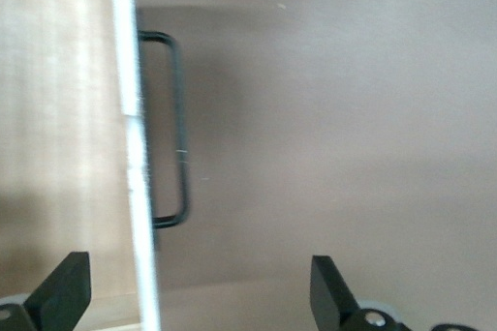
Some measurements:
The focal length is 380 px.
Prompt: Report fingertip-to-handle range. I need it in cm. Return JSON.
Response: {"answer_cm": 27.6}

